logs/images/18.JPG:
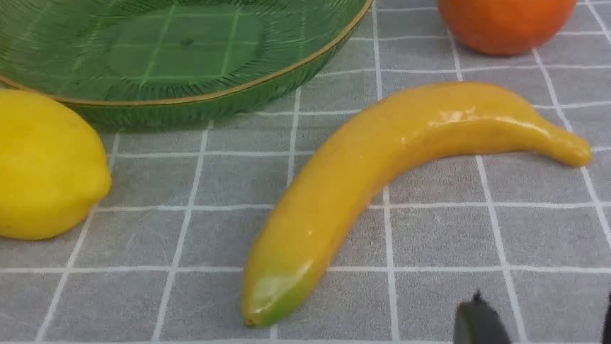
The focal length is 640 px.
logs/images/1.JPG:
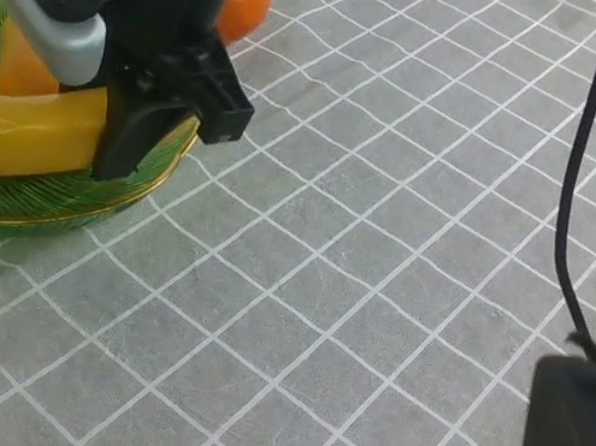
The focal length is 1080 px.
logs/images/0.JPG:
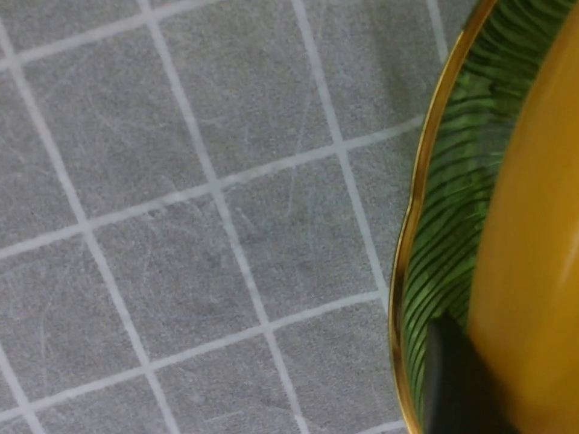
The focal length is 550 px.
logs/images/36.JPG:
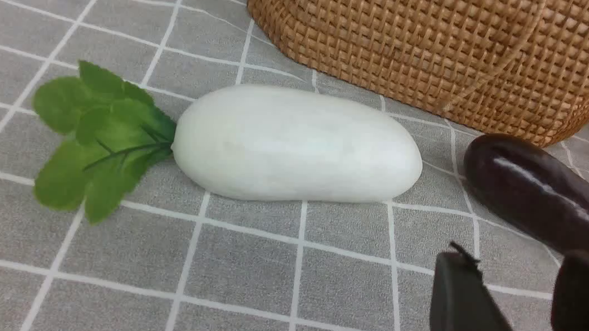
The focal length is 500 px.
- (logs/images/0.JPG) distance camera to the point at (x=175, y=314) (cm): 17
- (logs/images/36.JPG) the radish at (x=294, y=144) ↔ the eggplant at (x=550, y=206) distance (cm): 14
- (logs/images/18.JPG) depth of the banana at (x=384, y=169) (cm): 29
